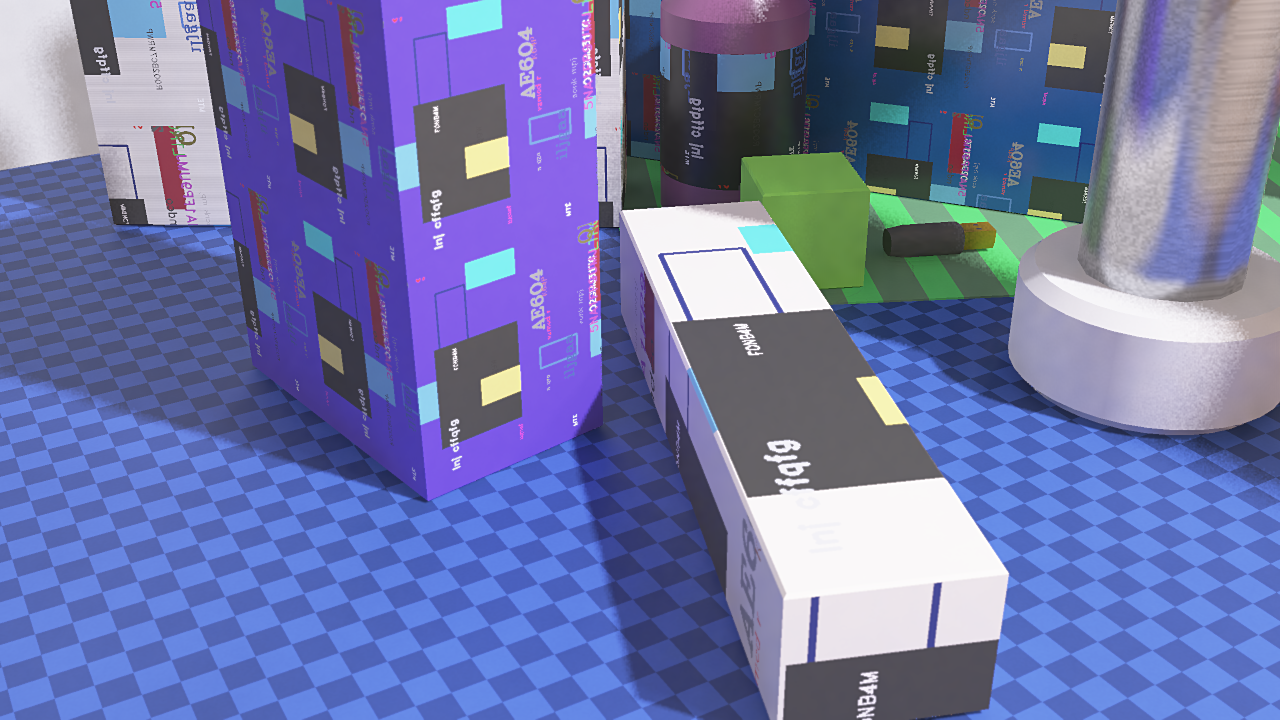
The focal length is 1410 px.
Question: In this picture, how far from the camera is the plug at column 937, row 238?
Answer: 0.490 m

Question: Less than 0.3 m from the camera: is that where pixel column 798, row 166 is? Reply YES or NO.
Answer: NO

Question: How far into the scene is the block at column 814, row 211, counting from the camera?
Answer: 0.458 m

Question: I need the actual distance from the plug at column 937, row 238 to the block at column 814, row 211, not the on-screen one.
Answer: 0.057 m

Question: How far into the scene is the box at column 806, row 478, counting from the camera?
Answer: 0.305 m

